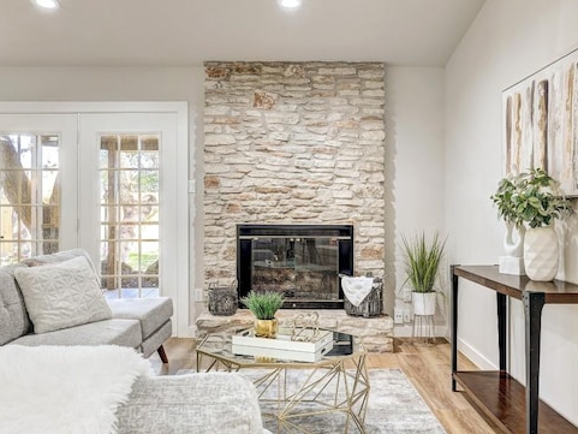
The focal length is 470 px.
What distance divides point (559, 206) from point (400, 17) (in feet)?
7.06

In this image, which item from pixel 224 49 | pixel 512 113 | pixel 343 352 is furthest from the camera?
pixel 224 49

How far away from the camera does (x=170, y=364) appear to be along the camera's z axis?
3698mm

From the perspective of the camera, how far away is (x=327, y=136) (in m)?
4.43

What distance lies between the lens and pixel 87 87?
182 inches

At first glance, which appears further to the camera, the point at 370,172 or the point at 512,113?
the point at 370,172

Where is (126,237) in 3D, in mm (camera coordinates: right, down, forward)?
(-1548, 195, 4588)

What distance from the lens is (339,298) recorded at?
14.4 feet

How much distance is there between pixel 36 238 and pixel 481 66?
4242 millimetres

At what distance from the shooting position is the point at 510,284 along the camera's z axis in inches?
88.0

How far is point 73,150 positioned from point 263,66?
198cm

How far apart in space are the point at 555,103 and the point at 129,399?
2474 millimetres

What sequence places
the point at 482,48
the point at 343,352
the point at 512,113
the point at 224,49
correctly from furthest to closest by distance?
1. the point at 224,49
2. the point at 482,48
3. the point at 512,113
4. the point at 343,352

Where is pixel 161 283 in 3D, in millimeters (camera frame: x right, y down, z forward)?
(-1215, 632, 4579)

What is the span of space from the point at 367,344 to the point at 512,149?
6.54 feet

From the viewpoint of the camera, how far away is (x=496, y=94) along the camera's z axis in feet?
10.7

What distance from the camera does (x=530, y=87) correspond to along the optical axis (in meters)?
2.69

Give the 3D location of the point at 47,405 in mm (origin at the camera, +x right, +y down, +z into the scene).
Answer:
(-365, 286, 731)

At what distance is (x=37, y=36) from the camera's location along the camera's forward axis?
4.11m

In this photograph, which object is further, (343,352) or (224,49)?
(224,49)

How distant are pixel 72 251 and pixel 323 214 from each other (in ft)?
6.97

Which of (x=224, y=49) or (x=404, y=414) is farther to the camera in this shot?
(x=224, y=49)

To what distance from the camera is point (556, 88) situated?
2398 millimetres
